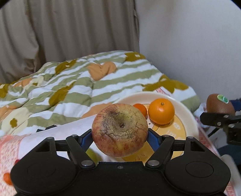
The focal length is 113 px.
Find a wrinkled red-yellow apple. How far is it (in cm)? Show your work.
Pixel: (119, 130)
Opposite edges: (92, 135), (147, 125)
Span in pixels = √((147 − 92)² + (135 − 125)²) = 56 px
Physical span ≈ 6.3 cm
Depth = focal length × physical span / span in pixels = 113 × 6.3 / 56 = 12.7 cm
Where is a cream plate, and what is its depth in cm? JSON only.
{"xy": [186, 116], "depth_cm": 22.4}
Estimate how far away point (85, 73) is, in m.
0.692
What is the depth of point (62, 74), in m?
0.812
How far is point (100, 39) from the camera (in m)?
1.111
